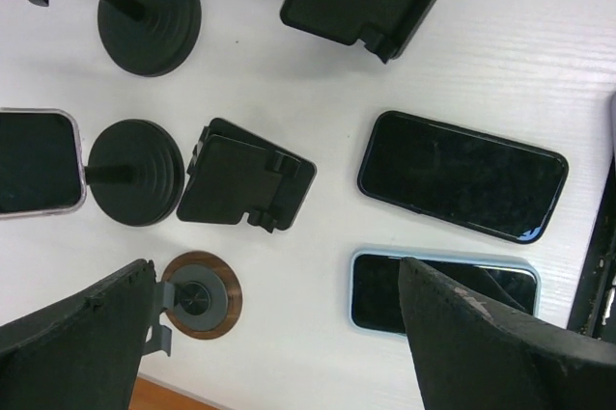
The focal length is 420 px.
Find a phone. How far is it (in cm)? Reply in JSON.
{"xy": [468, 177], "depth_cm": 33.4}
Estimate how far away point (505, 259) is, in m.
0.341
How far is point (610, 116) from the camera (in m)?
0.309
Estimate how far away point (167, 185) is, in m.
0.419
